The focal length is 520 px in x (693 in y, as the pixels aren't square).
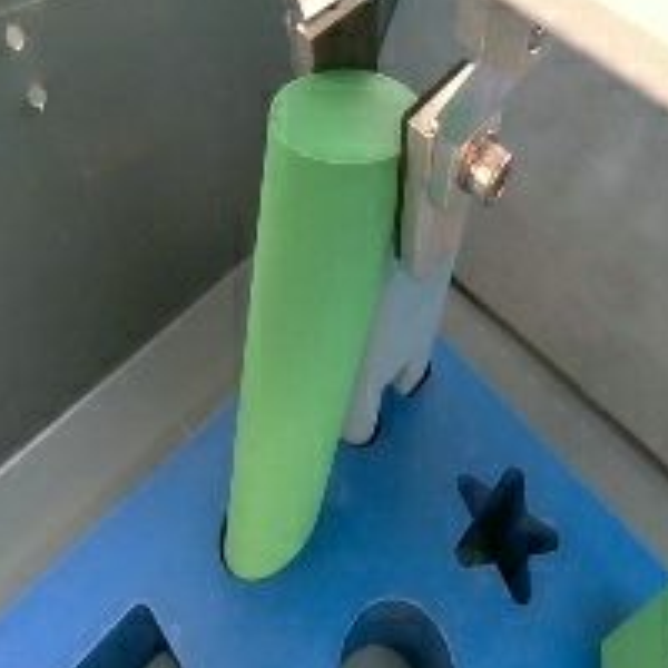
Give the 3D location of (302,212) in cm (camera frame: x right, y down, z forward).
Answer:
(-0.7, -2.1, 11.6)

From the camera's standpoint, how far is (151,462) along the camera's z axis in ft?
0.90

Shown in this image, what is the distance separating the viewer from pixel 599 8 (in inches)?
2.44

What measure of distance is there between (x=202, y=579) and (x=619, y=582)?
0.17 metres

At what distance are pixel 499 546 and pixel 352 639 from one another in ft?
0.23

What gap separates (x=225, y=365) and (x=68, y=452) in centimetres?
8.6

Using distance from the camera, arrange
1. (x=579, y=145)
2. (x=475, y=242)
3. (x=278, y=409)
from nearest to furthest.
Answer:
(x=278, y=409), (x=579, y=145), (x=475, y=242)

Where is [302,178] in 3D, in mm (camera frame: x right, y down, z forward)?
(-7, -25, 111)

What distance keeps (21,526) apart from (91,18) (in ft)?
0.59

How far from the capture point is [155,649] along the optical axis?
0.720 feet

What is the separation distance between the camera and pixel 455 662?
7.55 inches

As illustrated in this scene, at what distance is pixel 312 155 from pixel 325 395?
61mm

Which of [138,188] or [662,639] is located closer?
[662,639]

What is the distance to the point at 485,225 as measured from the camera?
336mm

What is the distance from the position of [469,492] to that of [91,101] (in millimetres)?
219

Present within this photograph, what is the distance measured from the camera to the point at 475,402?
24.8 centimetres

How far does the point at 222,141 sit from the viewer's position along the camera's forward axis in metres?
0.30

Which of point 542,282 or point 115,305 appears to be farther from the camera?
point 542,282

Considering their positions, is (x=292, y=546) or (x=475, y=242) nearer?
(x=292, y=546)

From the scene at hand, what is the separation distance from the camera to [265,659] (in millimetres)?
188

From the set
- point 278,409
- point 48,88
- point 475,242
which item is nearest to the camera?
point 278,409

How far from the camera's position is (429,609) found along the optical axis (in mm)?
200

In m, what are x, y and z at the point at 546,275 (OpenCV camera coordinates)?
(0.133, -0.028, 0.319)
